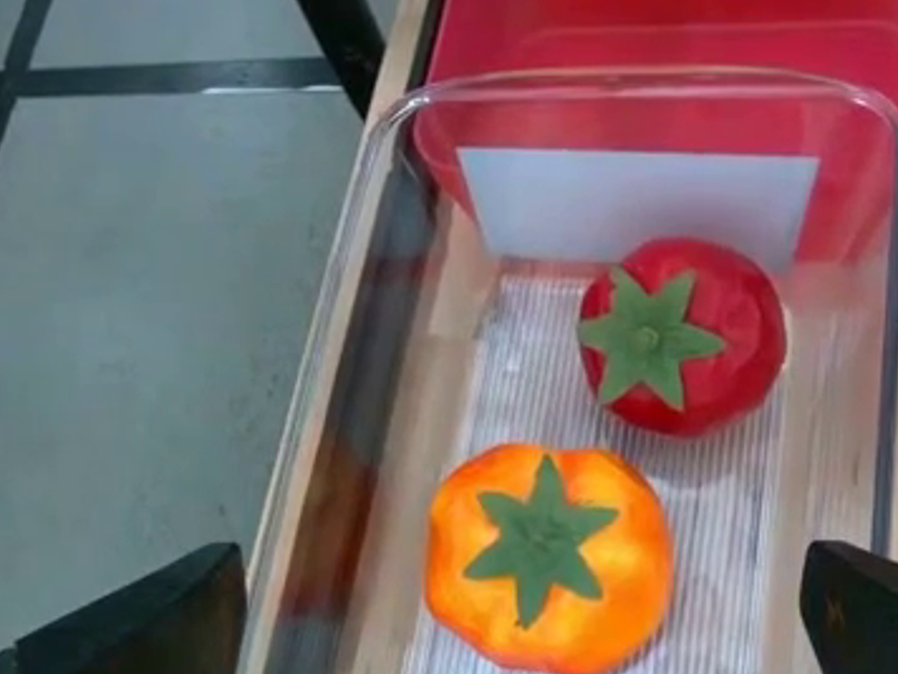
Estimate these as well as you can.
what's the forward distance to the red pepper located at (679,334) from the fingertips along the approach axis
149 millimeters
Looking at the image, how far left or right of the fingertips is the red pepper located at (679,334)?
Right 60 millimeters
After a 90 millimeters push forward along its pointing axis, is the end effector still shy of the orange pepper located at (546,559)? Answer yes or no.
Yes
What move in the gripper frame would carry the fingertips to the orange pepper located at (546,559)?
Right 18 millimeters / down 60 millimeters / forward 119 millimeters
